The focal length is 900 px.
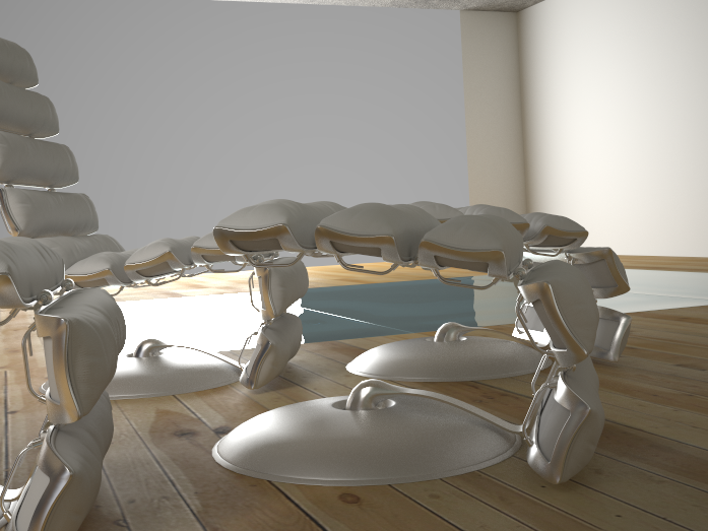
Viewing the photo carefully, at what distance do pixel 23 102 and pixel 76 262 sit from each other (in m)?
0.51

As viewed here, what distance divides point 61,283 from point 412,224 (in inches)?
22.9

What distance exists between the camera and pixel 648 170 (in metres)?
7.48

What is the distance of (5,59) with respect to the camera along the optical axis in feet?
7.92

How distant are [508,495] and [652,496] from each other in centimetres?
19

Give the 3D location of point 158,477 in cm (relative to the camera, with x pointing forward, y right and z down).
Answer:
(146, -31, 34)

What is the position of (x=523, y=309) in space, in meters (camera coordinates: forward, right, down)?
(2.78, 0.52, 0.13)

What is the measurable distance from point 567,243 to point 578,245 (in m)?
0.03

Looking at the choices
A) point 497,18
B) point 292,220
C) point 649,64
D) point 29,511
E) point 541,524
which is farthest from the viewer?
point 497,18

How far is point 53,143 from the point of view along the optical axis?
2.50m

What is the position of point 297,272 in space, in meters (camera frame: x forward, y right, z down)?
(2.36, -0.15, 0.02)

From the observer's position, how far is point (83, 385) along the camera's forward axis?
3.46ft

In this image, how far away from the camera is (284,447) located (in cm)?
147

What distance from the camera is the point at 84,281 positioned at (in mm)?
2148

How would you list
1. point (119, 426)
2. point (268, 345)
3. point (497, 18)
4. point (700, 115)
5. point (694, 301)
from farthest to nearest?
point (497, 18) → point (700, 115) → point (694, 301) → point (268, 345) → point (119, 426)

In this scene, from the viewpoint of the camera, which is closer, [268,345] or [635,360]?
[268,345]

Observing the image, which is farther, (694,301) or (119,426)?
(694,301)

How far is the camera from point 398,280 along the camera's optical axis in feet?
19.3

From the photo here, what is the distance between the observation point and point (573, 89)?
8.33 meters

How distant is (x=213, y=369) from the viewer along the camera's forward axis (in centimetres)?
232

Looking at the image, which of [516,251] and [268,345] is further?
[268,345]

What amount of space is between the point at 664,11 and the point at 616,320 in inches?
221

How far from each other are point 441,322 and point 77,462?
244 cm
